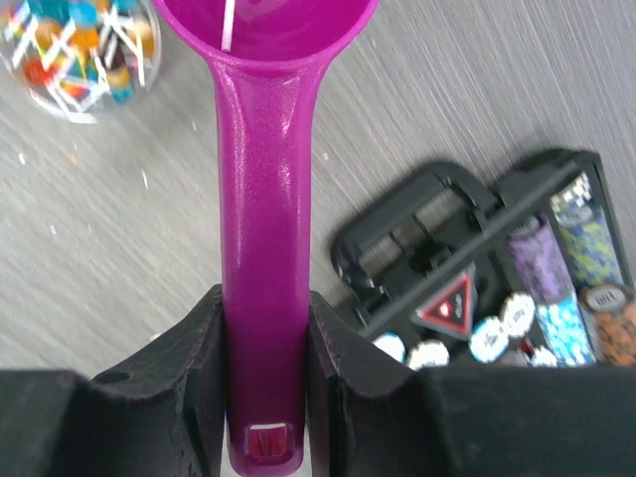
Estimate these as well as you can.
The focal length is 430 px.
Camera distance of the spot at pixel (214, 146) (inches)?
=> 12.0 inches
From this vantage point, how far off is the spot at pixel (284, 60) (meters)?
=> 0.095 meters
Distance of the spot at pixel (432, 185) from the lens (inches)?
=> 14.2 inches
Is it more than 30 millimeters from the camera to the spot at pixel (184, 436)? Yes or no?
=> yes
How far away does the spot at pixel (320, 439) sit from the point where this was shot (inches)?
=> 3.3 inches
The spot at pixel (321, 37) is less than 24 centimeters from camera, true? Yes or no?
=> yes
